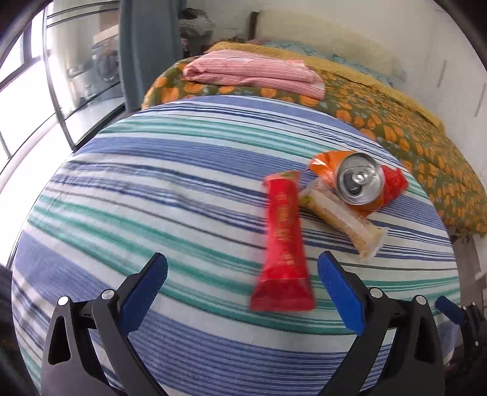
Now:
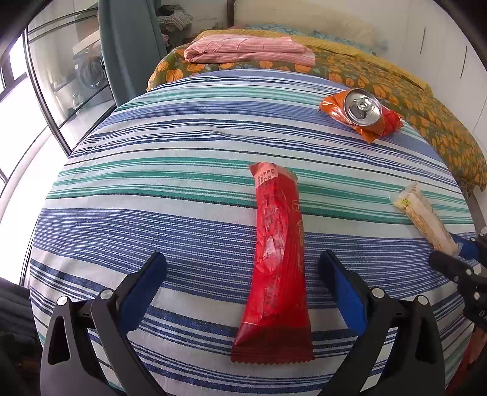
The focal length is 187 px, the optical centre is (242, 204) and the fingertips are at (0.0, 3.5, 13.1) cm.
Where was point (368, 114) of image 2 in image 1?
[364, 189]
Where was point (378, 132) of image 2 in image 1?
[374, 209]
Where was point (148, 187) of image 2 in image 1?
[101, 251]
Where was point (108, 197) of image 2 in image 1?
[70, 249]
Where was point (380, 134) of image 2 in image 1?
[377, 208]
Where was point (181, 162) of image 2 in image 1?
[133, 229]
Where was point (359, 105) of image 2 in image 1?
[356, 176]
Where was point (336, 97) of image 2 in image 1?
[331, 156]
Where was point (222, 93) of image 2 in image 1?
[205, 130]
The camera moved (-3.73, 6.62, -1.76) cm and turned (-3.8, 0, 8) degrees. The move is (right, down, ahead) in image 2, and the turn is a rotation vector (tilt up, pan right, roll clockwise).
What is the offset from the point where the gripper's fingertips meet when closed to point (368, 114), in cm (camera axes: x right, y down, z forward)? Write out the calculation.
In image 1: (364, 189)
Lens distortion: too large to triangulate
Depth ≈ 16.4 cm
Right of the camera ≈ 14.7 cm
Down from the camera ≈ -10.5 cm
Offset = (right, down, depth) - fingertips = (14.7, -10.5, 16.4) - (0.0, 3.5, 13.1) = (14.7, -14.0, 3.3) cm
If I closed now, would that point be between the fingertips? no
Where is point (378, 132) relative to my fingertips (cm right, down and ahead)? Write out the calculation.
In image 1: (374, 209)
Lens distortion: too large to triangulate
Depth ≈ 17.3 cm
Right of the camera ≈ 16.8 cm
Down from the camera ≈ -8.9 cm
Offset = (right, down, depth) - fingertips = (16.8, -8.9, 17.3) - (0.0, 3.5, 13.1) = (16.8, -12.4, 4.2) cm
If I closed now, would that point be between the fingertips? no
